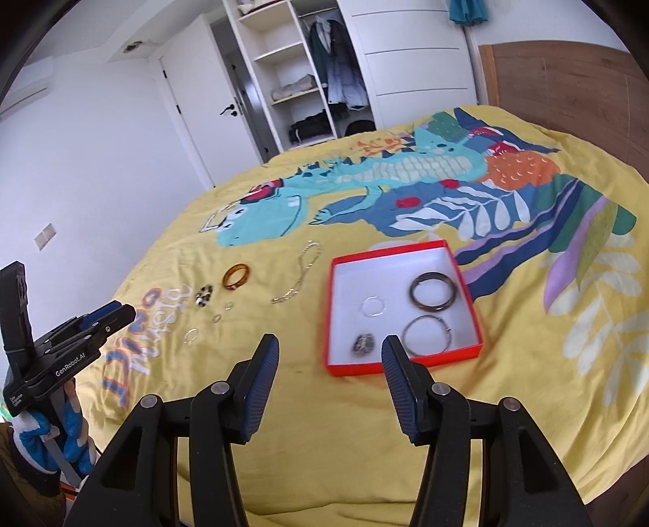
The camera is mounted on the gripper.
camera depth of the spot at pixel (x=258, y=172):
1170 mm
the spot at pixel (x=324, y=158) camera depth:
1000 mm
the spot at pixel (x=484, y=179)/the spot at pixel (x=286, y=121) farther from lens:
The spot at pixel (x=286, y=121)
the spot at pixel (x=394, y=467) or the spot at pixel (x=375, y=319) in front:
The spot at pixel (x=394, y=467)
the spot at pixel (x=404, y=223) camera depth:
501 mm
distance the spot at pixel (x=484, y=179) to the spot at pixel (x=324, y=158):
681 mm
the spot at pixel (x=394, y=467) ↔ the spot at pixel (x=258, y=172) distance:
1289 mm
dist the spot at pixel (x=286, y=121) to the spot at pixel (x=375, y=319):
1813 mm
